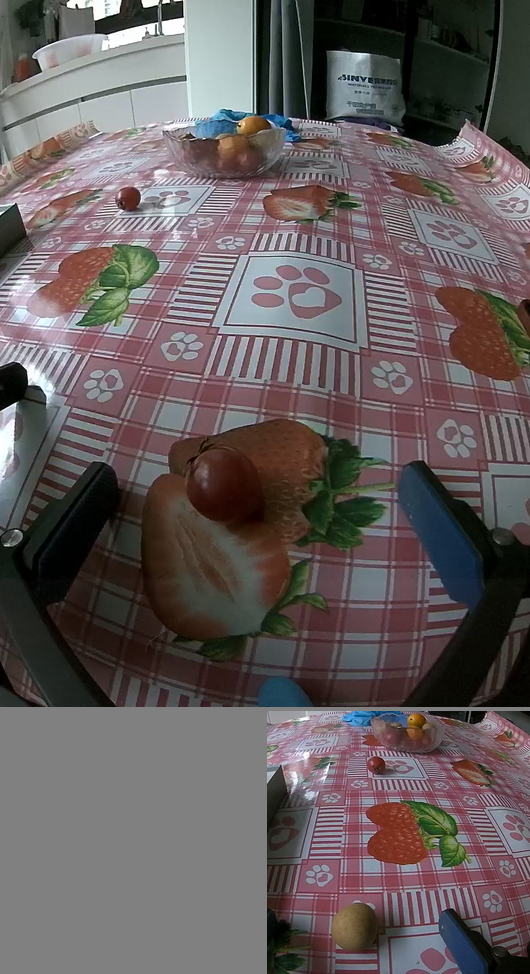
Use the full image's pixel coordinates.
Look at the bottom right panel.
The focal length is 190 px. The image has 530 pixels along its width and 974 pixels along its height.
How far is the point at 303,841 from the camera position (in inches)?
5.81

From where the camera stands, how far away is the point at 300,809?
0.573 feet

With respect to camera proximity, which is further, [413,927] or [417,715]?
[417,715]

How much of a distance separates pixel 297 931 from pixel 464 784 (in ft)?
0.81

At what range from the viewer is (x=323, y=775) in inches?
8.84

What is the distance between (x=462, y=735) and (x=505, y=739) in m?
0.17

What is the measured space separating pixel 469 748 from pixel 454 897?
354 mm

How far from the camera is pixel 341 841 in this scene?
0.500 feet

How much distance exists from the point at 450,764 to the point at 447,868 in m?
0.20

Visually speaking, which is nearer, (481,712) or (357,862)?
(357,862)

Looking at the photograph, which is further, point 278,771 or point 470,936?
point 278,771

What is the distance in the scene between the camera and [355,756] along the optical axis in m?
0.27

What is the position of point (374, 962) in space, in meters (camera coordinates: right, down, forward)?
(-0.011, 0.068, 0.096)

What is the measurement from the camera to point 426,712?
3.816 ft

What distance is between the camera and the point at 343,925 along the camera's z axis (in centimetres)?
8.8

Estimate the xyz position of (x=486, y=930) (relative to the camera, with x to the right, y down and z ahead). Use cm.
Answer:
(6.4, 5.8, 11.6)

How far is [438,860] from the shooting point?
152 millimetres
